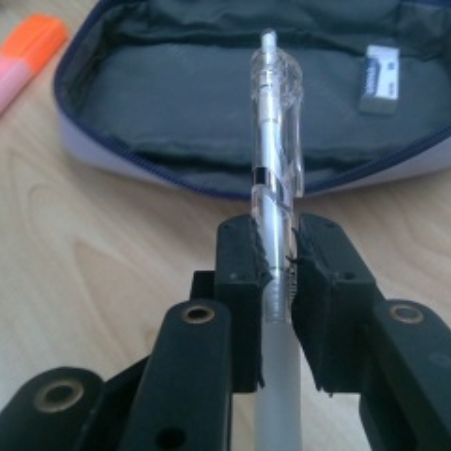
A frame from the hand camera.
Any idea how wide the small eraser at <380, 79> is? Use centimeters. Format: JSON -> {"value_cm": 1.7}
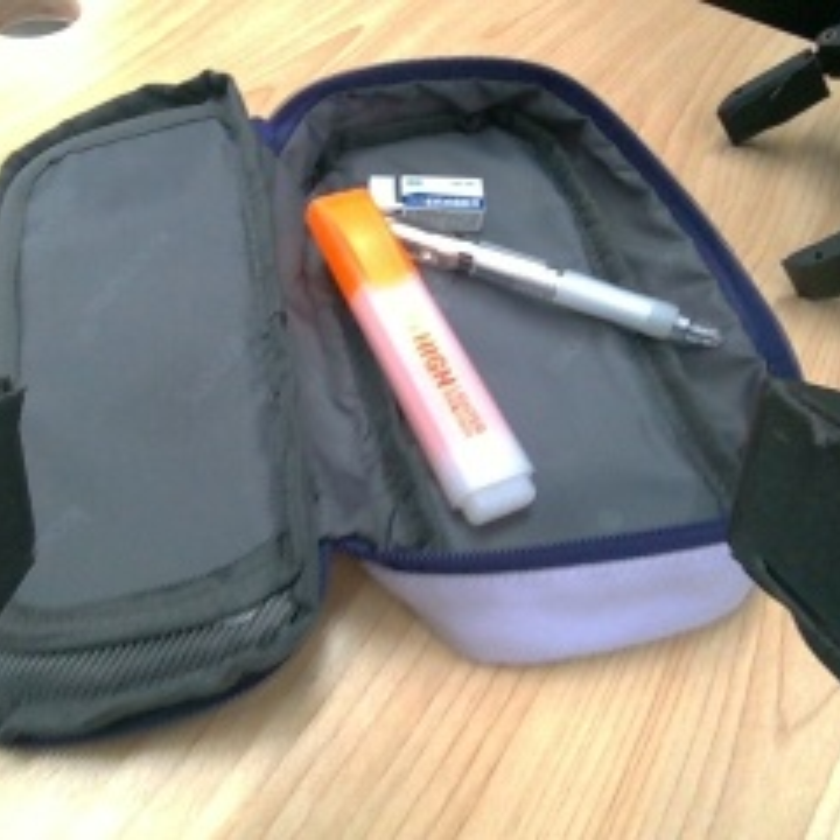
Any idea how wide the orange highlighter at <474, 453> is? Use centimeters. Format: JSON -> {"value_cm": 2.4}
